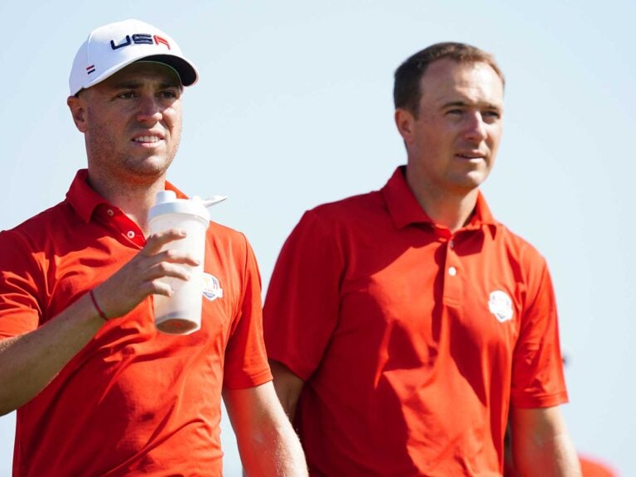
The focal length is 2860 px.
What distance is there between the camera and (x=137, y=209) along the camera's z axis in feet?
38.0

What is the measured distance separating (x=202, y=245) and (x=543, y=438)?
4454mm

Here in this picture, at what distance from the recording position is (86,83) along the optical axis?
1154cm

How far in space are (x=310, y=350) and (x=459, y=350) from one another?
0.69 m

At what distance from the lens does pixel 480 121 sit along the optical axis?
13933mm

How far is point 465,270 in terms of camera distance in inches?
538

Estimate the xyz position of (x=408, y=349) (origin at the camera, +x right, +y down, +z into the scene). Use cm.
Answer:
(42, 51, 1317)

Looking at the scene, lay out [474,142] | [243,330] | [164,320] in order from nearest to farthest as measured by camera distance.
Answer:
1. [164,320]
2. [243,330]
3. [474,142]

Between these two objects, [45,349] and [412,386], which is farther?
[412,386]

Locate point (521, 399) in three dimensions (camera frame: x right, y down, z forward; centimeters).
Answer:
(99, 79, 1400)

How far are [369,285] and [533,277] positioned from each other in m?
1.14

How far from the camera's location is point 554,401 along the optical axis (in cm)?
1406

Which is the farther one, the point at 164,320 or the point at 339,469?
the point at 339,469

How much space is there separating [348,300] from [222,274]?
76.7 inches

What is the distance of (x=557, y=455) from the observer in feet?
46.2

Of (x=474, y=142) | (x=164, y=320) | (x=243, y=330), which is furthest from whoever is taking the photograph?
(x=474, y=142)

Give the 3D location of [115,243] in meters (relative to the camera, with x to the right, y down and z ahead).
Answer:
(-0.79, 0.02, 11.19)

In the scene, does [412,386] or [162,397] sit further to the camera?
[412,386]

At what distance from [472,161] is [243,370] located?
2.58 meters

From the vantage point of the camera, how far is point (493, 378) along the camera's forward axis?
13.4 m

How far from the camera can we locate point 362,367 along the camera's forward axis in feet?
43.1

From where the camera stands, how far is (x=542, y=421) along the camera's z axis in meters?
14.0

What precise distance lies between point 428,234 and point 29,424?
359cm
